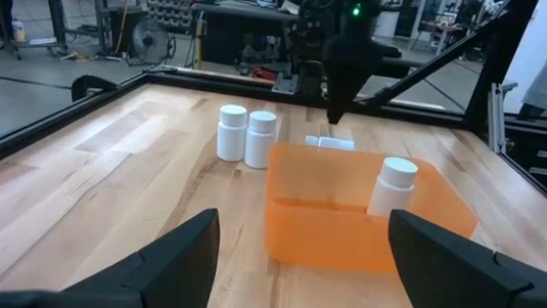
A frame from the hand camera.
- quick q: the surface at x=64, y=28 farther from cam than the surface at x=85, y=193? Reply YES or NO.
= YES
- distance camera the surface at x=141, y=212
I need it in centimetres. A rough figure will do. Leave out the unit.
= 34
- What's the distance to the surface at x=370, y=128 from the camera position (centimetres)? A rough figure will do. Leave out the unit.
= 64
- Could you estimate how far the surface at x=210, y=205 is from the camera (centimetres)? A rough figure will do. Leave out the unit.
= 36
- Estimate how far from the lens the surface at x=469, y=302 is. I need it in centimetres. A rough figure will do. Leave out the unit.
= 7
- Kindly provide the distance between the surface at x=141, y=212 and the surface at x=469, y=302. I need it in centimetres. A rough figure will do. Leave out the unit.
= 32
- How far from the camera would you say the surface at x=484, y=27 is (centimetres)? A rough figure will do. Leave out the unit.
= 66
